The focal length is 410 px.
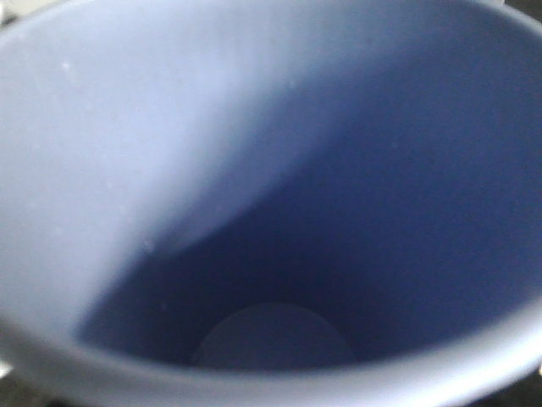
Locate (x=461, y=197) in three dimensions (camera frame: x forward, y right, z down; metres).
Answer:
(0.091, 0.041, 0.000)

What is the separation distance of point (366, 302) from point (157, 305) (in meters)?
0.061

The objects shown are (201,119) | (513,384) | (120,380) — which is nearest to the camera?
(120,380)

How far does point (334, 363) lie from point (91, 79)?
112mm

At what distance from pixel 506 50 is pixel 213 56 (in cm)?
6.2

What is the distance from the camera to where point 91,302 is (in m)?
0.088

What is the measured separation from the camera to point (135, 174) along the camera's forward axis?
0.102 metres

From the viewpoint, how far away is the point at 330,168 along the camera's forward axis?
114mm

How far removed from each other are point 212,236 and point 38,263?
5.4cm

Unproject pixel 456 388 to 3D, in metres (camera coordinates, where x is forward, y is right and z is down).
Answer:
(0.046, 0.020, 0.021)

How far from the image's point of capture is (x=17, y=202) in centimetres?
7.5

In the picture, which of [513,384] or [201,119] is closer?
[513,384]

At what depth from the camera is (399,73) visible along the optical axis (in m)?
0.096

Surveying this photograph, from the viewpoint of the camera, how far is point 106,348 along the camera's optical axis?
0.298 feet

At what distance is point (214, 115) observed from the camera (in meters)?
0.106

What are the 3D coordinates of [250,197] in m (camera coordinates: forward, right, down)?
(0.121, -0.007, 0.001)

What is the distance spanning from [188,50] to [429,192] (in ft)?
0.213

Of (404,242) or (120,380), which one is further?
(404,242)

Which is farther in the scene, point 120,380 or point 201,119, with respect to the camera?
point 201,119

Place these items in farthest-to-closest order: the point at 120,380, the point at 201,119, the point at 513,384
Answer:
the point at 201,119 → the point at 513,384 → the point at 120,380

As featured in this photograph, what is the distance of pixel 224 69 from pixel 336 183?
43mm

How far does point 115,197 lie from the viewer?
3.90 inches

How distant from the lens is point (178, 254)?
0.390ft
